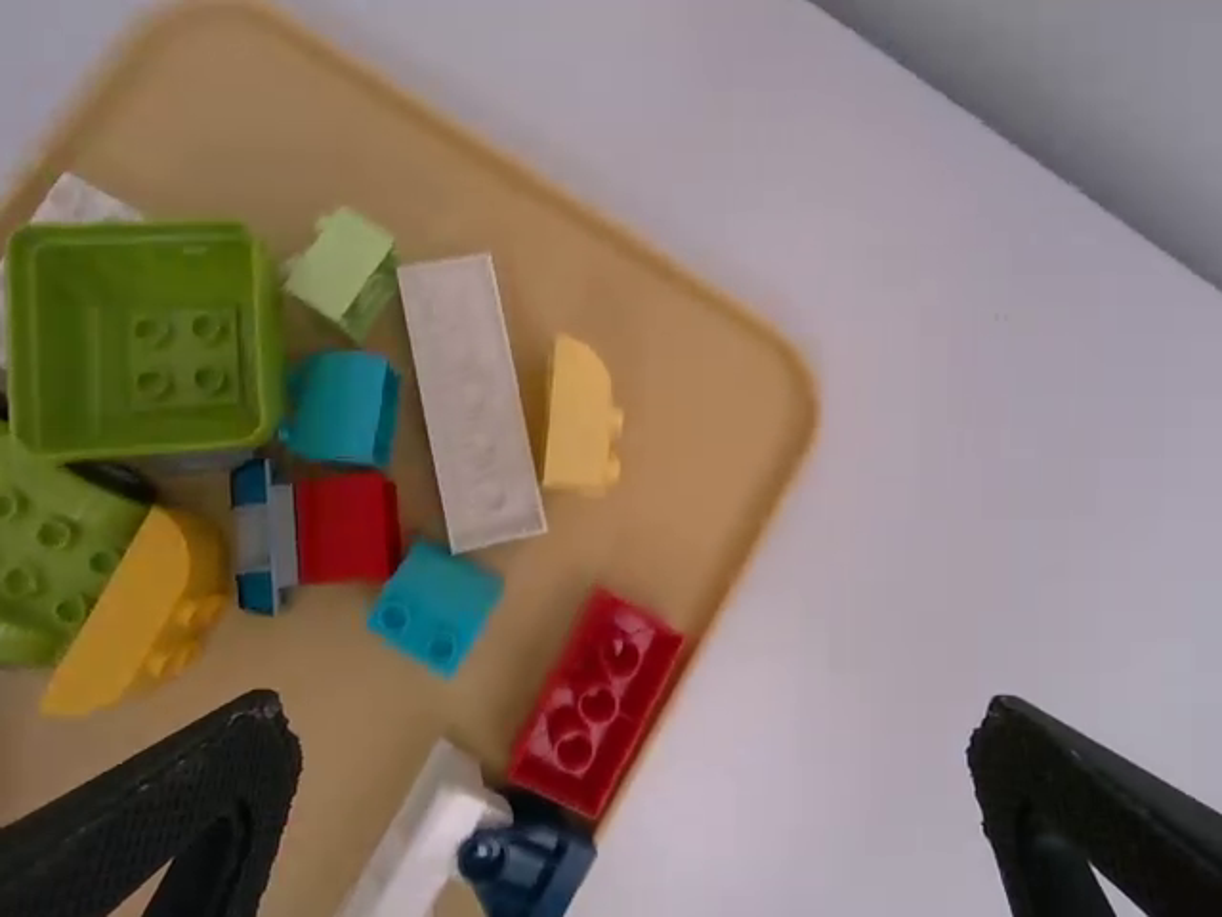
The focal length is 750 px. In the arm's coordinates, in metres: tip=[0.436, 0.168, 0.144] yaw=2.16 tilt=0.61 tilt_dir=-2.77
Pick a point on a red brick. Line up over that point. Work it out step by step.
Red brick: at (602, 705)
Spot straight below the gripper: (557, 631)
Gap right in the image ≈ 0.013 m
Gap up in the image ≈ -0.022 m
Image right, in the arm's axes = (cos(yaw), sin(yaw)) = (cos(2.16), sin(2.16)) = (-0.556, 0.831)
Image up, in the arm's axes = (-sin(yaw), cos(yaw)) = (-0.831, -0.556)
Move = gap right * image right + gap up * image up = 0.013 * (-0.556, 0.831) + (-0.022) * (-0.831, -0.556) = (0.011, 0.023) m
New position = tip + move = (0.436, 0.168) + (0.011, 0.023) = (0.447, 0.191) m
Distance to move = sqrt(0.011^2 + 0.023^2) = 0.025 m
Lined up to begin with (within 0.02 m)? 0.025 >= 0.02, so no
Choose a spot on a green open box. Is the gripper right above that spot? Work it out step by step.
Green open box: at (184, 383)
Spot straight below the gripper: (557, 631)
Gap right in the image ≈ -0.116 m
Gap up in the image ≈ 0.079 m
Image right, in the arm's axes = (cos(yaw), sin(yaw)) = (cos(2.16), sin(2.16)) = (-0.556, 0.831)
Image up, in the arm's axes = (-sin(yaw), cos(yaw)) = (-0.831, -0.556)
Move = gap right * image right + gap up * image up = -0.116 * (-0.556, 0.831) + 0.079 * (-0.831, -0.556) = (-0.001, -0.140) m
New position = tip + move = (0.436, 0.168) + (-0.001, -0.140) = (0.435, 0.028) m
Distance to move = sqrt((-0.001)^2 + (-0.140)^2) = 0.140 m
Lined up (within 0.02 m)? 0.140 >= 0.02, so no
